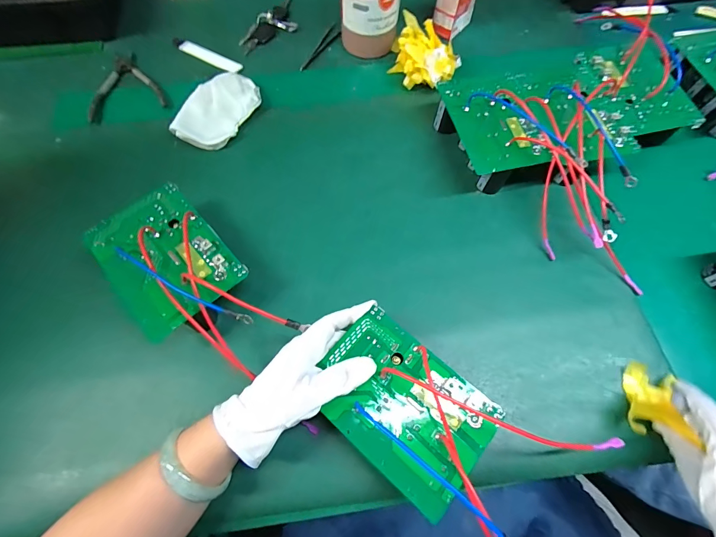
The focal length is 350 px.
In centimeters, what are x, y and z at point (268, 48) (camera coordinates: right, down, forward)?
(-15.0, -37.0, 59.4)

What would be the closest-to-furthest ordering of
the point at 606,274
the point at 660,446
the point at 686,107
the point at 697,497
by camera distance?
the point at 697,497 < the point at 660,446 < the point at 606,274 < the point at 686,107

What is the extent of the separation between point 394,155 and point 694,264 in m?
0.41

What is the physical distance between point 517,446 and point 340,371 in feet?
0.66

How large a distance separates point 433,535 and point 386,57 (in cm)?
66.6

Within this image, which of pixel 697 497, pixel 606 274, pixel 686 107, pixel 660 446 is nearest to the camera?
pixel 697 497

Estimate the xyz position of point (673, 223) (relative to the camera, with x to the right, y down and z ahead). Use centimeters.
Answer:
(42.9, -6.2, 48.2)

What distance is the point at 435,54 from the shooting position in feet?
1.63

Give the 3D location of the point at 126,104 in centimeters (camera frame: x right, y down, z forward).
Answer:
(-36.5, -25.9, 55.8)

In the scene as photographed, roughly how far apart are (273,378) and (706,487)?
36.1 centimetres

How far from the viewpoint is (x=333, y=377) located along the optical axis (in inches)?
12.48

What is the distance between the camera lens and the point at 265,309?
39.7cm

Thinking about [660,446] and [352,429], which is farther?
[660,446]

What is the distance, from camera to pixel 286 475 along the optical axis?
1.137 feet

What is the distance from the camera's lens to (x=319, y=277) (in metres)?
0.44

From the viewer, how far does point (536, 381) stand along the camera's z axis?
0.39 m

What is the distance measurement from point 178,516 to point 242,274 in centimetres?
21.9

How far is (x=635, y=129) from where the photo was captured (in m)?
0.46

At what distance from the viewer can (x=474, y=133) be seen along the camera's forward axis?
1.475 feet

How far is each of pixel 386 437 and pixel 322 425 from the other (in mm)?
77

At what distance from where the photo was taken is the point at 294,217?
46.7 cm

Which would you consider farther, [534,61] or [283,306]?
[534,61]

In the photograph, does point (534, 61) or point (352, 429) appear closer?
point (352, 429)
